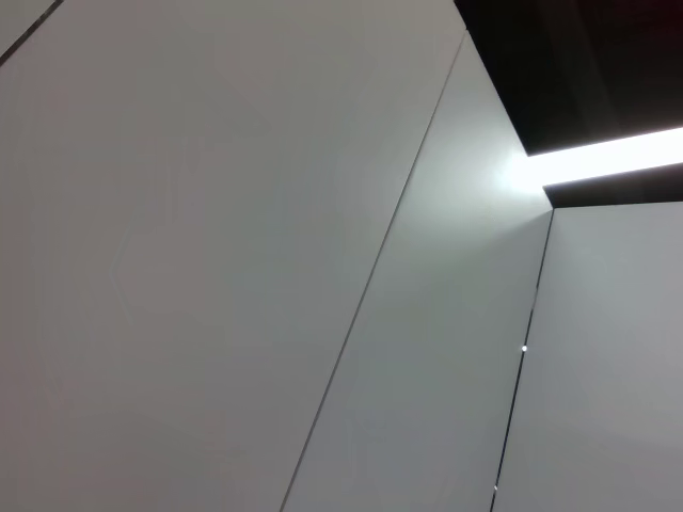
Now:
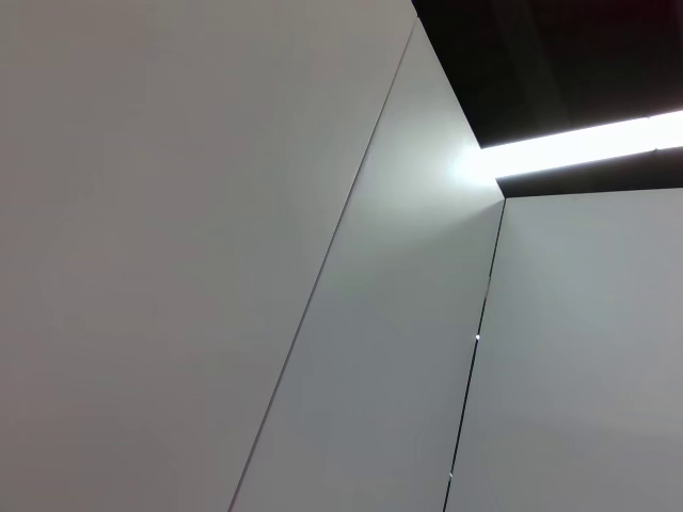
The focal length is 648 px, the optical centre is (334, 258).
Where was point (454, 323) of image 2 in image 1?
[500, 332]
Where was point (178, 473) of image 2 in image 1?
[235, 468]
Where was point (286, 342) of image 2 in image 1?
[336, 346]
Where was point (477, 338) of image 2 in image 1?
[524, 349]
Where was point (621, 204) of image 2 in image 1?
[674, 213]
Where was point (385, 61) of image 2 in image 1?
[435, 72]
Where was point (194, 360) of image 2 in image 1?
[251, 360]
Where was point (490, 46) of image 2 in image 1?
[539, 53]
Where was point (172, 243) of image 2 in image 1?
[231, 250]
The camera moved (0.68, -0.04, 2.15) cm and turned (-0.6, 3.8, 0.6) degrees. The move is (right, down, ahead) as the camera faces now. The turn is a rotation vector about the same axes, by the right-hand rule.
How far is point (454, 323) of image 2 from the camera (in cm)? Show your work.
Same point in image 1: (500, 332)
Lens distortion: small
With the camera's turn undone = (500, 332) rotated by (0.6, -3.8, -0.6) degrees = (455, 323)
Parallax in x = 455 - 454 = 1 px, too small to triangulate
Depth by eye ≈ 104.8 cm
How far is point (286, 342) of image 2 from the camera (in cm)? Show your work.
Same point in image 1: (336, 346)
Lens distortion: small
With the camera's turn undone = (336, 346) rotated by (0.6, -3.8, -0.6) degrees = (294, 339)
Parallax in x = 294 - 286 = 8 px, too small to triangulate
Depth by eye ≈ 66.3 cm
